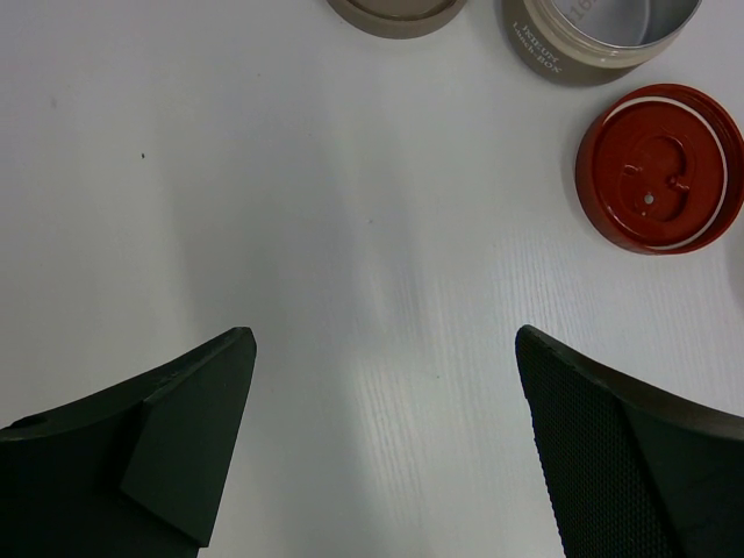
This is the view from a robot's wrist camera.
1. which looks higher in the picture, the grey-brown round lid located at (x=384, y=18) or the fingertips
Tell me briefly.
The grey-brown round lid located at (x=384, y=18) is higher in the picture.
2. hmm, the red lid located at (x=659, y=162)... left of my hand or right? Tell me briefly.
Pretty sure it's right.
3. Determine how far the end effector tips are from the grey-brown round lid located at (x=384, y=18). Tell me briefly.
Approximately 243 mm.
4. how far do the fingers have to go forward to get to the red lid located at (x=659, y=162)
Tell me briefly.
About 188 mm.
